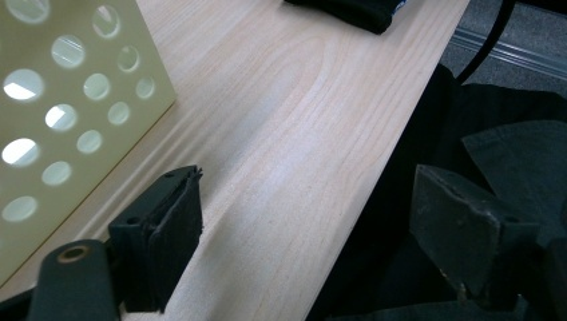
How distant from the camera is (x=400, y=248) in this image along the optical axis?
0.198 meters

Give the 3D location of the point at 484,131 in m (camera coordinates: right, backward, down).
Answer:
(0.161, -0.231, -0.023)

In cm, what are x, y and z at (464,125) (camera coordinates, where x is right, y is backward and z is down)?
(15.2, -24.3, -3.0)

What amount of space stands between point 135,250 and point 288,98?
0.340 feet

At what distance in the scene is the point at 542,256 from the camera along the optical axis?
0.197ft

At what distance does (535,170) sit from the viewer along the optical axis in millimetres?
207

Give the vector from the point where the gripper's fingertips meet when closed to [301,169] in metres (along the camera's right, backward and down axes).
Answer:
(-0.002, -0.014, -0.004)

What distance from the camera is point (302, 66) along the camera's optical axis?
156 mm

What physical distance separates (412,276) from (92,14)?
21.3 centimetres

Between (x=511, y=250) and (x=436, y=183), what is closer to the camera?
(x=511, y=250)

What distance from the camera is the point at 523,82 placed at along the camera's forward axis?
1.112 meters

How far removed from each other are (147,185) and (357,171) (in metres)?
0.091

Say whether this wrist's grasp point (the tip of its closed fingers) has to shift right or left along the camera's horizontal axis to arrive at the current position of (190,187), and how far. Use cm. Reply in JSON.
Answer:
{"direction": "left", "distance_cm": 3.6}

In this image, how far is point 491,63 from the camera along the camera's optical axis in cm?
116.4

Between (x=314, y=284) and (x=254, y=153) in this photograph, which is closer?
(x=314, y=284)

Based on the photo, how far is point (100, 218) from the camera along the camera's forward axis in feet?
0.385

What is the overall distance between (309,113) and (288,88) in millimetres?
18

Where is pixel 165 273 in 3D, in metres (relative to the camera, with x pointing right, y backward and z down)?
(-0.028, -0.068, 0.027)

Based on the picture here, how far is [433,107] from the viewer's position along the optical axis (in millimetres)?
248

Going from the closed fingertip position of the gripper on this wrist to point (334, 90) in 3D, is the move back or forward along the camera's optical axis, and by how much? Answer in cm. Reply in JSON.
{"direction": "forward", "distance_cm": 3.4}

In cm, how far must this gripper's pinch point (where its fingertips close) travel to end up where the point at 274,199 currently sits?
1.8

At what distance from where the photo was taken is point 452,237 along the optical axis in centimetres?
7.6

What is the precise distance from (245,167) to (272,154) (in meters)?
0.013

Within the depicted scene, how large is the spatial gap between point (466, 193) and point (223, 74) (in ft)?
0.408

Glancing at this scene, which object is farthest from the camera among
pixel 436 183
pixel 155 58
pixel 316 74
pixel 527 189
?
pixel 527 189

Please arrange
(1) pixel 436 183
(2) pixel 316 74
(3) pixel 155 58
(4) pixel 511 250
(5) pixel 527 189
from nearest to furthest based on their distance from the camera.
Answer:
(4) pixel 511 250
(1) pixel 436 183
(3) pixel 155 58
(2) pixel 316 74
(5) pixel 527 189

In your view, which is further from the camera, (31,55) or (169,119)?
(169,119)
